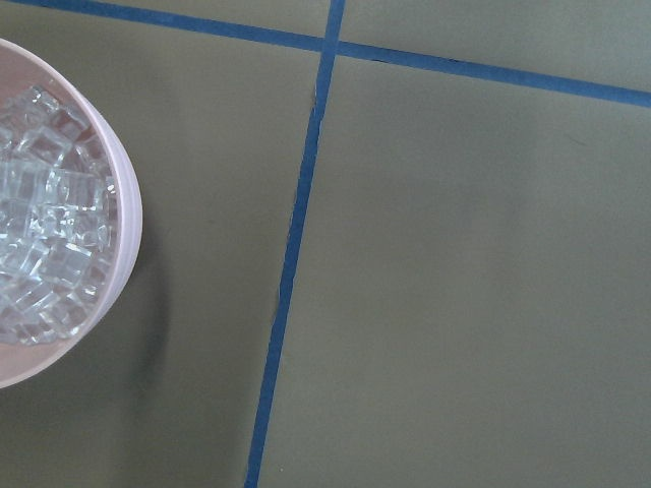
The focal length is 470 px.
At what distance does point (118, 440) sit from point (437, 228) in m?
0.288

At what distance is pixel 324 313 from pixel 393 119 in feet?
0.490

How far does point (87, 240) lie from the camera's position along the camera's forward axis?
29.7 cm

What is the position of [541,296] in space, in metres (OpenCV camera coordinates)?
(0.155, 0.039, 0.339)

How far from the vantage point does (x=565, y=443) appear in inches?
13.48

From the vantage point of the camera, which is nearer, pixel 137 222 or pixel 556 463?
pixel 137 222

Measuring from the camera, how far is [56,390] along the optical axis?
357mm

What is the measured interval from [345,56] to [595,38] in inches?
6.91

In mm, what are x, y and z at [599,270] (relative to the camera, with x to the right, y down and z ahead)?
(195, 20, 336)

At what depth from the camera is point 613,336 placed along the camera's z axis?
0.338m

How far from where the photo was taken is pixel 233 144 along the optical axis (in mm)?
343

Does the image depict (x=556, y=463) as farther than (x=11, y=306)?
Yes

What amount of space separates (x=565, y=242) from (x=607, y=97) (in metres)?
0.106

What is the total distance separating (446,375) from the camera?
344 millimetres

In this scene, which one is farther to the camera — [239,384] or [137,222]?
[239,384]

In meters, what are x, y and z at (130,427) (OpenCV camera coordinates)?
(-0.149, 0.140, 0.356)

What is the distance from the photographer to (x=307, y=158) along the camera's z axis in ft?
1.119

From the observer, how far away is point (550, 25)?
0.329 m

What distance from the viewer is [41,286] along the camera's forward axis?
297mm

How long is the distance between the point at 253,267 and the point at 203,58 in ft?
0.513

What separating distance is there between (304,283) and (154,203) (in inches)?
4.95
